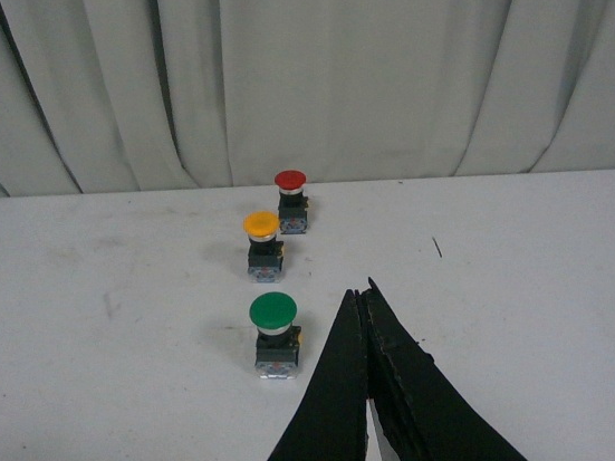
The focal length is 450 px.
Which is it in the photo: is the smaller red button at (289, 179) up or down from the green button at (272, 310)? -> Up.
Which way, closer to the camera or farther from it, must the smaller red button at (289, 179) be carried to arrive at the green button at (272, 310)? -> Closer.
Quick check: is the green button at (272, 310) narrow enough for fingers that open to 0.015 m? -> No.
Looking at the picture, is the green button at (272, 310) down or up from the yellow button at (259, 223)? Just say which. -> Down.
